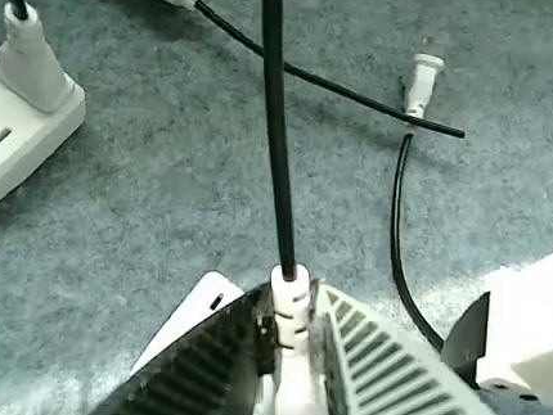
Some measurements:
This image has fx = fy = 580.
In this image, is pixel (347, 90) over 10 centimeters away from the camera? Yep
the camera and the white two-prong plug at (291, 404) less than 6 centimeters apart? Nope
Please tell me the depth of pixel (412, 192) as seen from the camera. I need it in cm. 26.0
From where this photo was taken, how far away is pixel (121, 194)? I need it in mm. 216
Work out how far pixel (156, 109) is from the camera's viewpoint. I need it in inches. 9.2
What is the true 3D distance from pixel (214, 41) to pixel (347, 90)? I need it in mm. 62
